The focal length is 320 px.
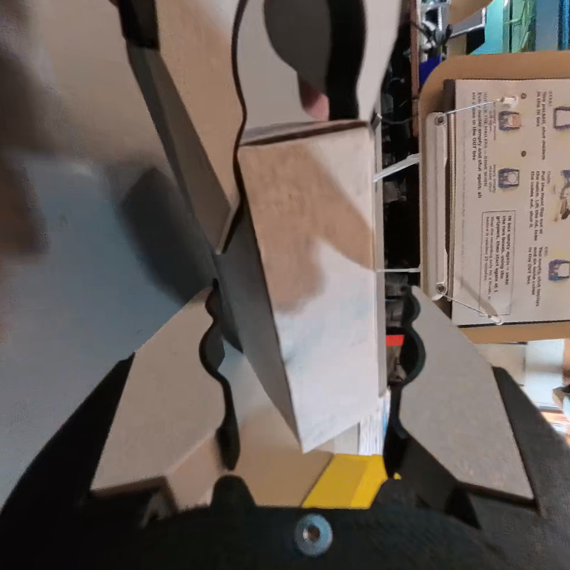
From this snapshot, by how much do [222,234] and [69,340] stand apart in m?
0.087

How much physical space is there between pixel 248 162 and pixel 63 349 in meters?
0.113

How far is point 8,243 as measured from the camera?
0.437 feet

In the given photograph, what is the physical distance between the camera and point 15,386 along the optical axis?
130 mm

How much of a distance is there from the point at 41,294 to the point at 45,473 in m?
0.098

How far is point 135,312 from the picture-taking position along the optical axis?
6.99 inches

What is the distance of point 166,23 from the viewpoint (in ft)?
0.258

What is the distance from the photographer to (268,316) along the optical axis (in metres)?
0.132

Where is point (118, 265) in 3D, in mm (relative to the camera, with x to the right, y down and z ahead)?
(-81, -8, 171)

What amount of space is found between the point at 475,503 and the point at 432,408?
0.021 meters

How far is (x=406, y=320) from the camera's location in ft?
0.358

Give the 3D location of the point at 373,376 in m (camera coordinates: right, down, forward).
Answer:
(0.049, 0.050, 0.167)

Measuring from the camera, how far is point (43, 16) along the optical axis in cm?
15.1

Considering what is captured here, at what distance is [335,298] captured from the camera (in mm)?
137

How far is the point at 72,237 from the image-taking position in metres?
0.153

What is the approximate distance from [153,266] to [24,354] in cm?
7.2

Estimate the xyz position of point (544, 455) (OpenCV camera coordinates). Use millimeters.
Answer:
(53, 35, 58)
